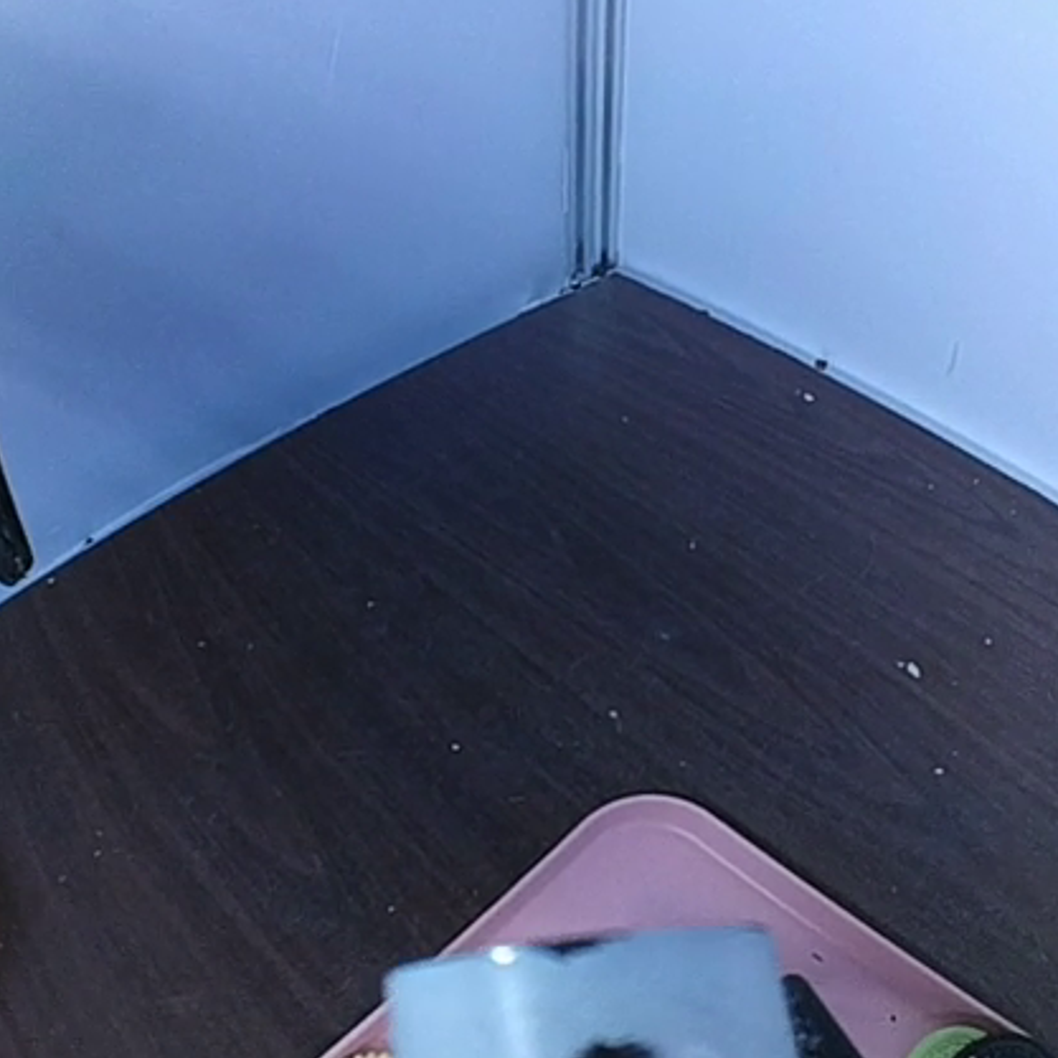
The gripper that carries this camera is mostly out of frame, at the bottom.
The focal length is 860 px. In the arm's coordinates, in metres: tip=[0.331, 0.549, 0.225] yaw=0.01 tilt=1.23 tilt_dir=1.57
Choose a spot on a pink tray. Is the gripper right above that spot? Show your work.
Pink tray: at (597, 884)
Going straight down, the gripper lands: below the picture
Error right in the picture ~ -0.004 m
Error up in the picture ~ 0.109 m
Picture right, in the arm's axes = (cos(yaw), sin(yaw)) = (cos(0.01), sin(0.01)) = (1.000, 0.010)
Picture up, in the arm's axes = (-sin(yaw), cos(yaw)) = (-0.010, 1.000)
Move = error right * picture right + error up * picture up = -0.004 * (1.000, 0.010) + 0.109 * (-0.010, 1.000) = (-0.005, 0.109) m
New position = tip + move = (0.331, 0.549) + (-0.005, 0.109) = (0.326, 0.658) m
Length of the move = sqrt((-0.005)**2 + 0.109**2) = 0.109 m
Lined up (within 0.02 m)? 0.109 >= 0.02, so no
